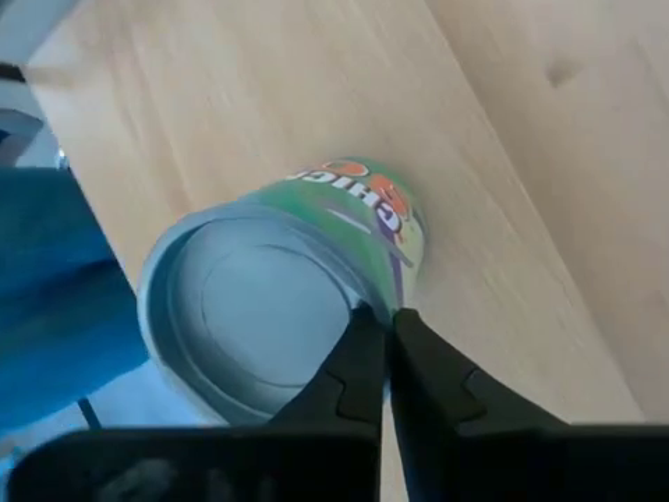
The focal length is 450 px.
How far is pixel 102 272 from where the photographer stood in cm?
62.1

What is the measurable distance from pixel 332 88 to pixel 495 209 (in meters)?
0.079

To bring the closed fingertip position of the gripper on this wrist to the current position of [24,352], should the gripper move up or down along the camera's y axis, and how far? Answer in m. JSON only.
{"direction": "down", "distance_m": 0.099}

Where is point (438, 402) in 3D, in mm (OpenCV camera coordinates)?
(16, 23, 67)

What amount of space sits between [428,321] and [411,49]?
0.104 m

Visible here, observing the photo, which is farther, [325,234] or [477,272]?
[477,272]

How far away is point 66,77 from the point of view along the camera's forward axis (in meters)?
0.238

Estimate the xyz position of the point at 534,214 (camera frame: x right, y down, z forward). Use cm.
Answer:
(7.0, -1.3, 15.7)

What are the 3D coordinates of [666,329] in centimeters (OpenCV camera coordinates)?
(20.7, 4.9, 27.3)

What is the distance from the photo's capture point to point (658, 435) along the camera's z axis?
3.4 centimetres

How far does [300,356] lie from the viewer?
118mm

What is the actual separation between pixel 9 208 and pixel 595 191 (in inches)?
23.14

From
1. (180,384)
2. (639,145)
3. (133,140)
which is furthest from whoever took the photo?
(639,145)

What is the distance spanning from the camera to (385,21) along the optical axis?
0.542ft

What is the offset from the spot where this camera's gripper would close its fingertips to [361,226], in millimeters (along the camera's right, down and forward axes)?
(-7, -24, 5)

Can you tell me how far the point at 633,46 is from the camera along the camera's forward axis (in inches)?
9.89

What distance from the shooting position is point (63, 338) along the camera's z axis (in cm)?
56.3

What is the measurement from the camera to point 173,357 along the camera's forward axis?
0.125 m

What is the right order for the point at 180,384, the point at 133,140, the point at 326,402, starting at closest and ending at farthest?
the point at 326,402 < the point at 180,384 < the point at 133,140

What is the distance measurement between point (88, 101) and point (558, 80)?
0.268 m

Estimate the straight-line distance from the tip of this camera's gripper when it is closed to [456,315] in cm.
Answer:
7.6

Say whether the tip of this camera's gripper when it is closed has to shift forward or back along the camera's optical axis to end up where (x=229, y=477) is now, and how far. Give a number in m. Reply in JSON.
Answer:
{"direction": "back", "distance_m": 0.074}

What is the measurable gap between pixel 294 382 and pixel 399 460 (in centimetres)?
10.8

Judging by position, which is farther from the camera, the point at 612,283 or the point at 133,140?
the point at 612,283

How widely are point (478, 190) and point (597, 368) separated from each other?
0.077 m

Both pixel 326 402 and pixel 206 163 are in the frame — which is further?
pixel 206 163

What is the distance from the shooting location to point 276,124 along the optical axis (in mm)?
193
